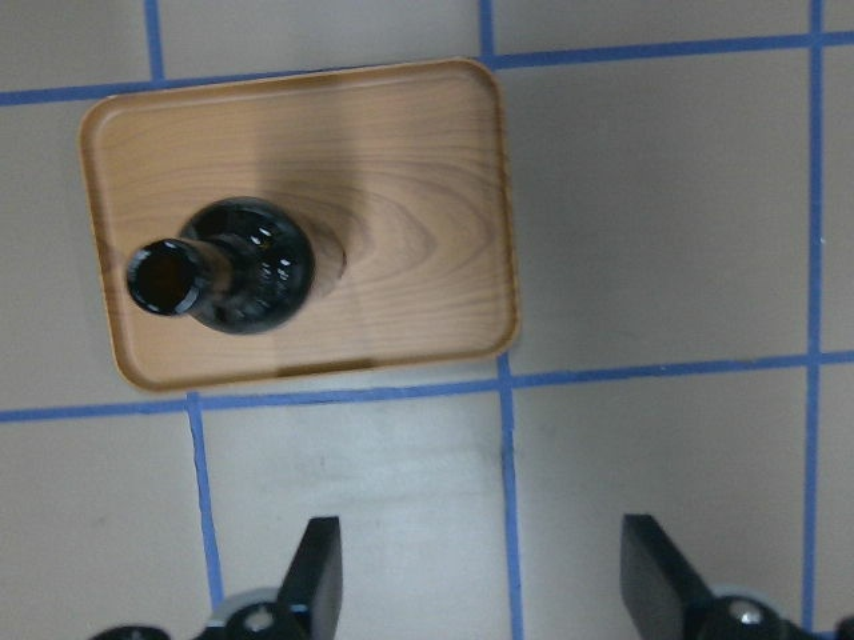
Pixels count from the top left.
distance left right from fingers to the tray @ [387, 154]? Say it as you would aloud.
Forty-five millimetres to the left

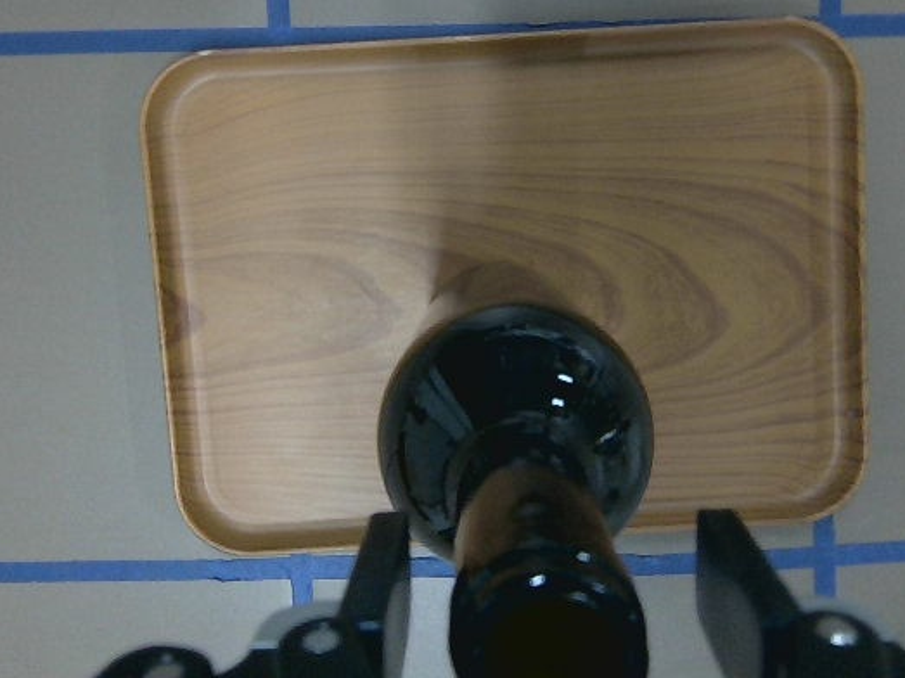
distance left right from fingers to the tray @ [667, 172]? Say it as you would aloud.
Sixty-four millimetres to the right

